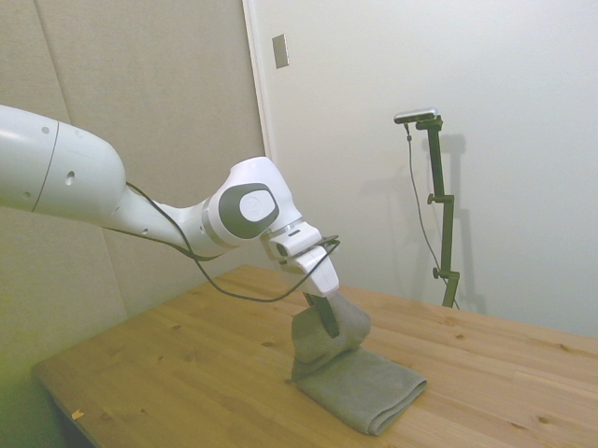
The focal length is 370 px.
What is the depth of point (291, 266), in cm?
66.8
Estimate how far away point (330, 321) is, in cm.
66.7
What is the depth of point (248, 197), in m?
0.561
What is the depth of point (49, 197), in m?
0.399
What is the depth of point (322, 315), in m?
0.660
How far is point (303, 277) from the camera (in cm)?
62.8
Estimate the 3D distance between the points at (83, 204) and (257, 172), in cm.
26.9
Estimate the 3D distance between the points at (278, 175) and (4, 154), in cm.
37.7
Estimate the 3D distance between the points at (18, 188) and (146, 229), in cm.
19.7
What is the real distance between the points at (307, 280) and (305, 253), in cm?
5.3
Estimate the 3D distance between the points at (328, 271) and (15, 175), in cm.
41.2
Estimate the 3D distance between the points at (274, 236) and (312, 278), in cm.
10.4
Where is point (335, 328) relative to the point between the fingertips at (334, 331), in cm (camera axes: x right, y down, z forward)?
0.3, -1.0, -0.9
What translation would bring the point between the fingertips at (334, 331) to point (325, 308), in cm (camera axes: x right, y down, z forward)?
-1.7, -4.8, -2.1
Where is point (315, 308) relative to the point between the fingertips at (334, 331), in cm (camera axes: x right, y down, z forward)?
-3.5, -4.4, -0.3
